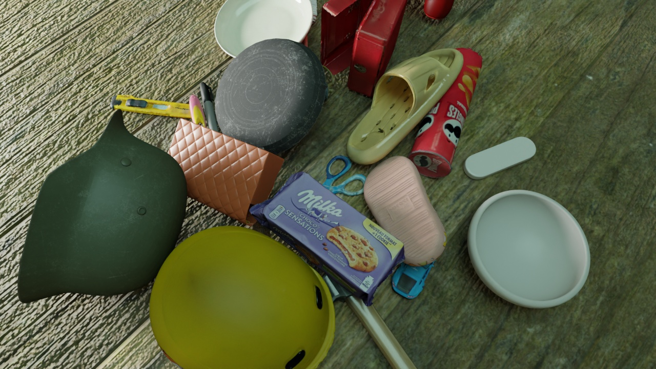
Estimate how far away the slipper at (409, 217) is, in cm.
71.4
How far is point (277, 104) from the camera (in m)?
0.716
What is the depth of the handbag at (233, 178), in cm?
70.3
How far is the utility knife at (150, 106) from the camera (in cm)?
79.8
